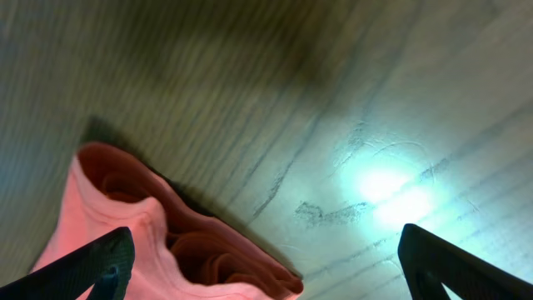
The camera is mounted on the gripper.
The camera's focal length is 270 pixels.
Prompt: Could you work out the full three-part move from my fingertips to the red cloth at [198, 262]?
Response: The fingertips will meet the red cloth after a gripper-frame move of 0.040 m left, 0.061 m down and 0.049 m forward.

